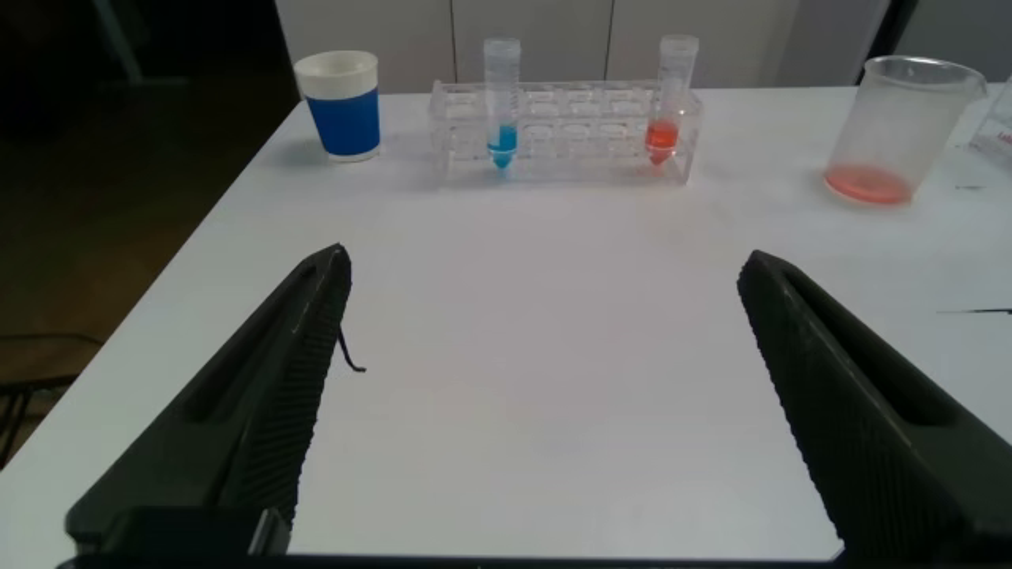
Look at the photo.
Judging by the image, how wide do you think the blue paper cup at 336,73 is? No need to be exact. roughly 6 cm
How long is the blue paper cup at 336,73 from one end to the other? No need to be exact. About 11 cm, I think.
